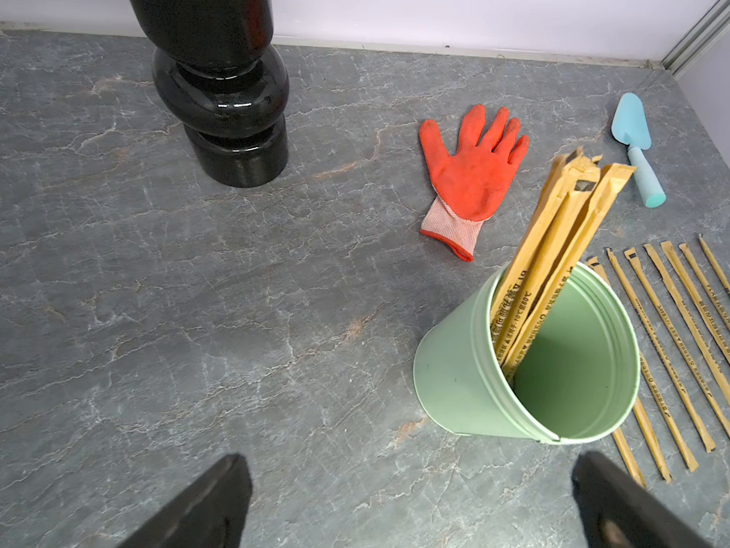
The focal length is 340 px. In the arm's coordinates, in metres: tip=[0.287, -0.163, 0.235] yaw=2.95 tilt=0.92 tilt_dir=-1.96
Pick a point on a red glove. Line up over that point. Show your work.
Red glove: at (473, 175)
Spot straight below the gripper: (340, 455)
Gap right in the picture ≈ 0.136 m
Gap up in the picture ≈ 0.289 m
Picture right, in the arm's axes = (cos(yaw), sin(yaw)) = (cos(2.95), sin(2.95)) = (-0.982, 0.190)
Picture up, in the arm's axes = (-sin(yaw), cos(yaw)) = (-0.190, -0.982)
Move = gap right * picture right + gap up * picture up = 0.136 * (-0.982, 0.190) + 0.289 * (-0.190, -0.982) = (-0.188, -0.258) m
Goal = tip + move = (0.287, -0.163) + (-0.188, -0.258) = (0.099, -0.421) m
Distance to move = sqrt((-0.188)^2 + (-0.258)^2) = 0.319 m
Already lined up (within 0.02 m)? 0.319 >= 0.02, so no
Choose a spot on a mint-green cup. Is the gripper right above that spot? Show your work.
Mint-green cup: at (569, 401)
Spot straight below the gripper: (340, 455)
Gap right in the picture ≈ 0.148 m
Gap up in the picture ≈ 0.033 m
Picture right, in the arm's axes = (cos(yaw), sin(yaw)) = (cos(2.95), sin(2.95)) = (-0.982, 0.190)
Picture up, in the arm's axes = (-sin(yaw), cos(yaw)) = (-0.190, -0.982)
Move = gap right * picture right + gap up * picture up = 0.148 * (-0.982, 0.190) + 0.033 * (-0.190, -0.982) = (-0.152, -0.004) m
Goal = tip + move = (0.287, -0.163) + (-0.152, -0.004) = (0.135, -0.167) m
Distance to move = sqrt((-0.152)^2 + (-0.004)^2) = 0.152 m
Lined up (within 0.02 m)? 0.152 >= 0.02, so no
